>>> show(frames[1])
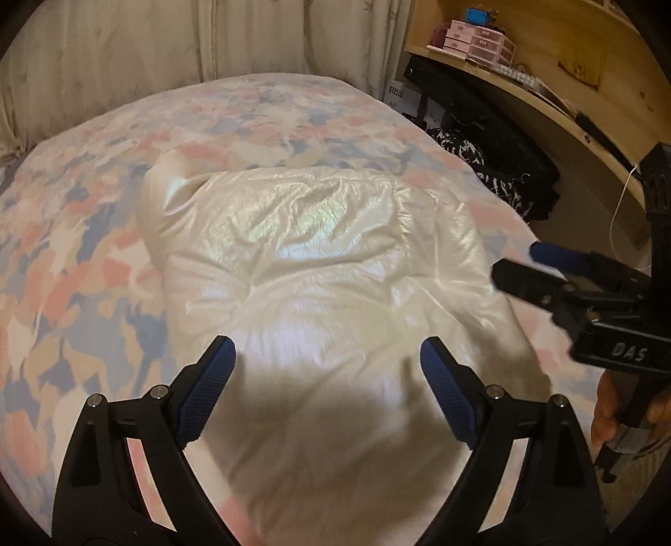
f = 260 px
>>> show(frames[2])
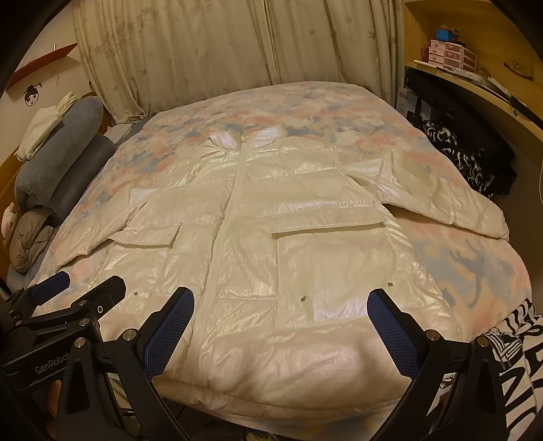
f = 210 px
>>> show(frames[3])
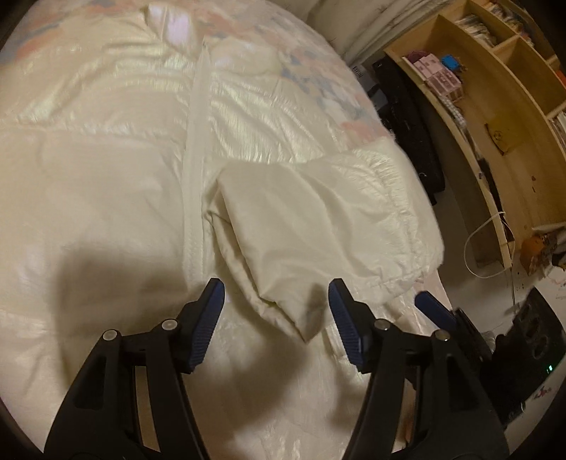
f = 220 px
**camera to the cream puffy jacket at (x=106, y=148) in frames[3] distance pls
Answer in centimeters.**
12.5 centimetres

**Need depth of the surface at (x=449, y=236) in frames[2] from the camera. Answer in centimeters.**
31.9 centimetres

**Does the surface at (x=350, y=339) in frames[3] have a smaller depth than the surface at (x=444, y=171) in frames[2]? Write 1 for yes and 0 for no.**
1

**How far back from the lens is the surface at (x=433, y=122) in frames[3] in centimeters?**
89.8 centimetres

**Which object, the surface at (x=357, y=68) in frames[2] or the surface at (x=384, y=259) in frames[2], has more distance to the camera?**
the surface at (x=357, y=68) in frames[2]

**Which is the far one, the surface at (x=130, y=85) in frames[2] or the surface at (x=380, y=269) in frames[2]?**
the surface at (x=130, y=85) in frames[2]

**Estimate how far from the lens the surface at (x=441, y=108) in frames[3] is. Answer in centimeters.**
73.4 centimetres

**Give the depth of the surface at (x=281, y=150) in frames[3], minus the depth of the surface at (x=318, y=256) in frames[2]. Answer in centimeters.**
-5.0 centimetres

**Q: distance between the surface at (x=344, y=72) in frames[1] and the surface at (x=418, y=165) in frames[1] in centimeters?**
98.8 centimetres

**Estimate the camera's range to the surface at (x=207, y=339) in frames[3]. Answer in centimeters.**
8.4 centimetres

